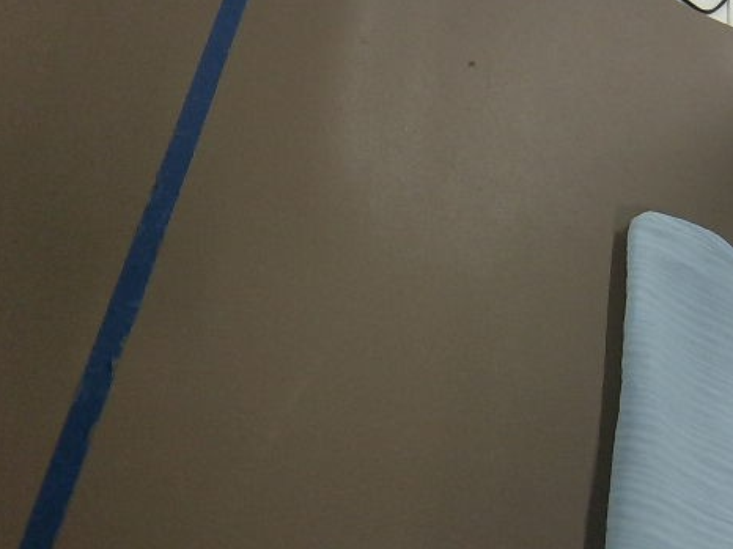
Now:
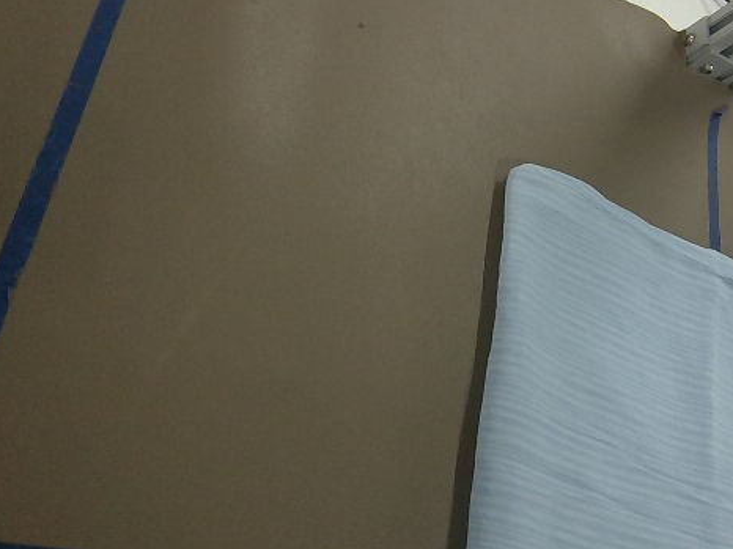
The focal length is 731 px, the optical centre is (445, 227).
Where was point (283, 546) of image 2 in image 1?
out of view
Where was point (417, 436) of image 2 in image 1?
[543, 523]
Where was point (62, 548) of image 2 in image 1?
out of view
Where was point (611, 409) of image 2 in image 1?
out of view
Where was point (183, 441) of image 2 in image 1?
[294, 531]
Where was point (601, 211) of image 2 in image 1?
[730, 263]
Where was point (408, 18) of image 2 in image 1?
[520, 54]
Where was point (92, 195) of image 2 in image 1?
[198, 255]
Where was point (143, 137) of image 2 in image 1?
[251, 190]
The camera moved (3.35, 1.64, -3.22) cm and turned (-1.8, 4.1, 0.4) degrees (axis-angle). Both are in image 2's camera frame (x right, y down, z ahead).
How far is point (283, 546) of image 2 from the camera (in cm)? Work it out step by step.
Same point in image 1: out of view, so can't triangulate
Estimated depth ≈ 30.6 cm
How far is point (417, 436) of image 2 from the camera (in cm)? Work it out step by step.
Same point in image 1: (543, 523)
Lens distortion: small
Without the rotation = (543, 523) rotated by (1.8, -4.1, -0.4) degrees = (491, 494)
Shift in x = 491 - 417 = 74 px
Pixels from centre = 491 - 445 = 46 px
Depth = (focal length * move right - pixels from centre * move ahead) / shift = (731 * 3.35 - 46 * (-3.22)) / 74 = (2448.85 - (-148.12)) / 74 = 2596.97 / 74 = 35.1 cm
